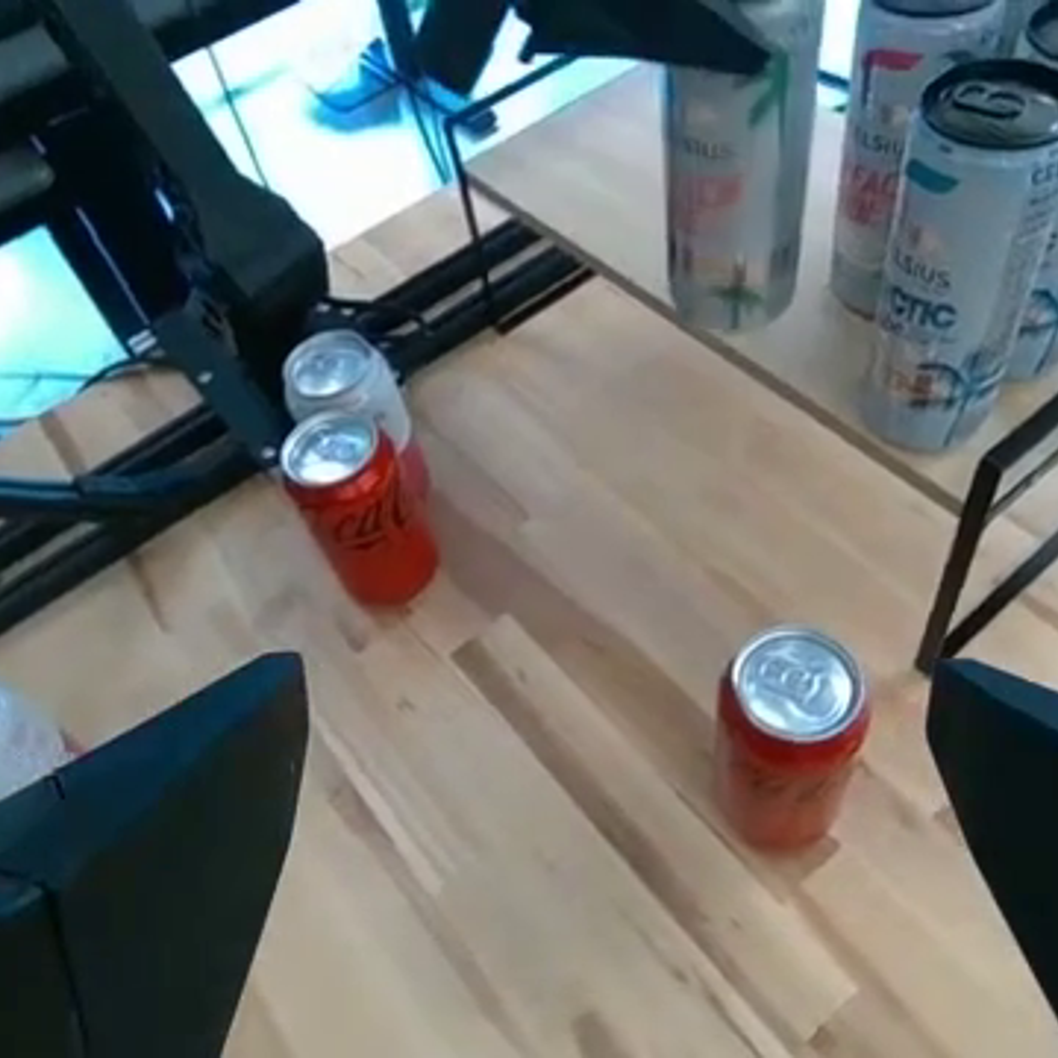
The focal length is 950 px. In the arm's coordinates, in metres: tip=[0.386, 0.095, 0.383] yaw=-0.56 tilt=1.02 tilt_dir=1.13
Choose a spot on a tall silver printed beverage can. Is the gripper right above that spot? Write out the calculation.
Tall silver printed beverage can: at (994, 136)
Where the gripper would land: below the image
Gap right in the image ≈ 0.119 m
Gap up in the image ≈ 0.243 m
Image right, in the arm's axes = (cos(yaw), sin(yaw)) = (cos(-0.56), sin(-0.56)) = (0.847, -0.531)
Image up, in the arm's axes = (-sin(yaw), cos(yaw)) = (0.531, 0.847)
Move = gap right × image right + gap up × image up = 0.119 × (0.847, -0.531) + 0.243 × (0.531, 0.847) = (0.230, 0.143) m
Goal = tip + move = (0.386, 0.095) + (0.230, 0.143) = (0.616, 0.238) m
Distance to move = √(0.230² + 0.143²) = 0.271 m
Lined up (within 0.02 m)? 0.271 ≥ 0.02, so no
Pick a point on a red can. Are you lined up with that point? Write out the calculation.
Red can: at (342, 468)
Where the gripper would land: below the image
Gap right in the image ≈ -0.178 m
Gap up in the image ≈ 0.285 m
Image right, in the arm's axes = (cos(yaw), sin(yaw)) = (cos(-0.56), sin(-0.56)) = (0.847, -0.531)
Image up, in the arm's axes = (-sin(yaw), cos(yaw)) = (0.531, 0.847)
Move = gap right × image right + gap up × image up = -0.178 × (0.847, -0.531) + 0.285 × (0.531, 0.847) = (0.001, 0.336) m
Goal = tip + move = (0.386, 0.095) + (0.001, 0.336) = (0.387, 0.431) m
Distance to move = √(0.001² + 0.336²) = 0.336 m
Lined up (within 0.02 m)? 0.336 ≥ 0.02, so no
